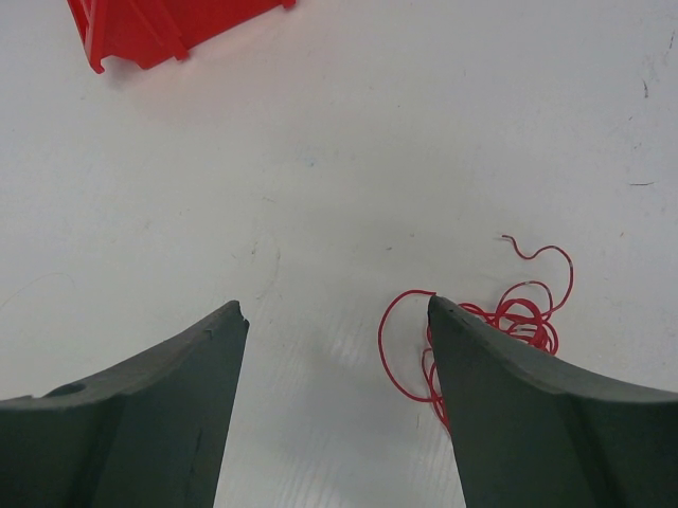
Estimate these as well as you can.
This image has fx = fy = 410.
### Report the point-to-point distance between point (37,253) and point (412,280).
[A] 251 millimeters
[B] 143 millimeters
[A]

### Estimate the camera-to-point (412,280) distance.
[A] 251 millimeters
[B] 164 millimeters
[A]

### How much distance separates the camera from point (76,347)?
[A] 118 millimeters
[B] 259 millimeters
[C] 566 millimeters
[B]

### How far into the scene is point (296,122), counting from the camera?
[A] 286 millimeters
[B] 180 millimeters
[A]

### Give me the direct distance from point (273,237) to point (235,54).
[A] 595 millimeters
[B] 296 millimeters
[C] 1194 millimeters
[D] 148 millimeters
[D]

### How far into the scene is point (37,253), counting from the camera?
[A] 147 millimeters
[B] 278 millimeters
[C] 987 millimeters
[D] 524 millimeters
[B]

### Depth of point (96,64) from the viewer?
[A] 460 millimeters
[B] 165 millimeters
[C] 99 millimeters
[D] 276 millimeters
[D]

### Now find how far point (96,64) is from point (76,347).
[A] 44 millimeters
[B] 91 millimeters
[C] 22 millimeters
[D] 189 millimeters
[D]

